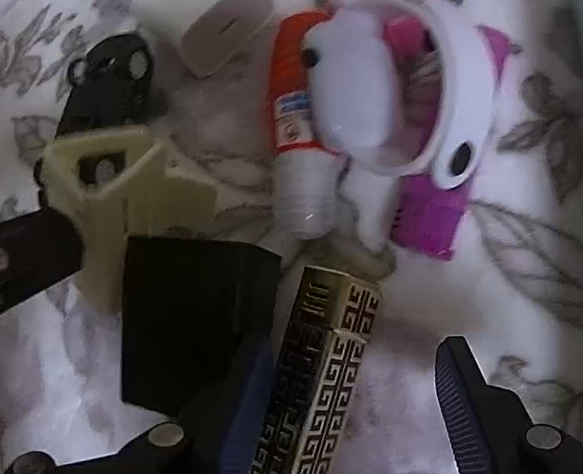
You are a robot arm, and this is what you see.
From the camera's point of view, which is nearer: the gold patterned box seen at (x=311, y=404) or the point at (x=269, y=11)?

The gold patterned box seen at (x=311, y=404).

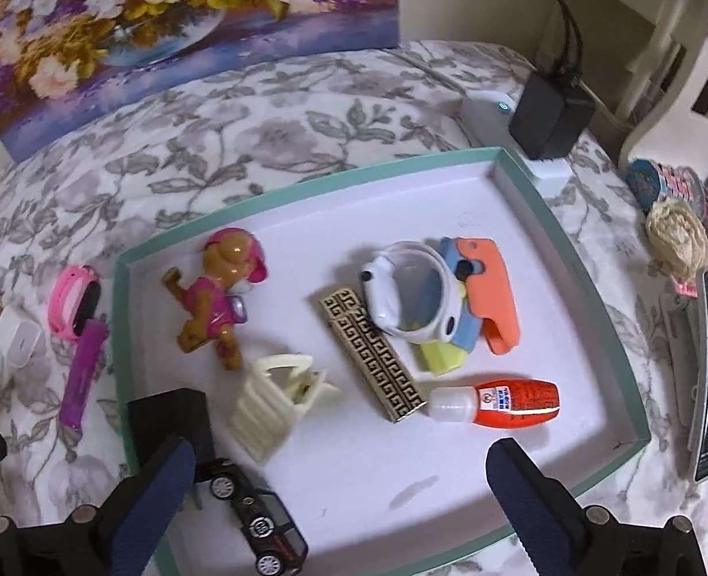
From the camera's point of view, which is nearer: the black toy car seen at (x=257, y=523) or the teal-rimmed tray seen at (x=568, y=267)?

The black toy car.

